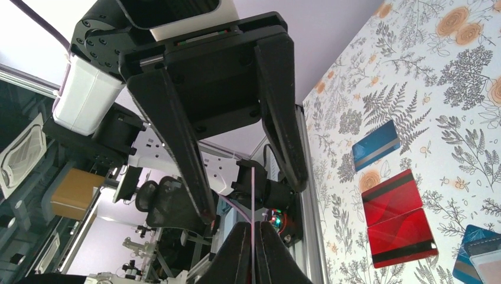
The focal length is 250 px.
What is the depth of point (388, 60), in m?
0.44
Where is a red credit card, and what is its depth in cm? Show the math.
Location: (391, 198)
Edge pixels: (383, 182), (396, 216)
Size in pixels = √((396 - 383)² + (216 - 182)²) = 36 px
Real size ≈ 5.1 cm
Distance = focal length × real size / size in pixels = 250 × 5.1 / 36 = 35.4 cm
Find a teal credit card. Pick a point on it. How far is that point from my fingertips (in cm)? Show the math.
Where the fingertips would meet: pixel (256, 234), depth ≈ 9.5 cm
Teal credit card: pixel (380, 143), depth ≈ 39.1 cm
Forward = object depth - fingertip depth = 39.1 - 9.5 = 29.6 cm
Right of the fingertips ≈ 19.7 cm
Down from the fingertips ≈ -3.5 cm
Distance = √(forward² + right² + down²) = √(29.6² + 19.7² + (-3.5)²) = 35.7 cm
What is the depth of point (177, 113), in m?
0.12
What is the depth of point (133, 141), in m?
0.43
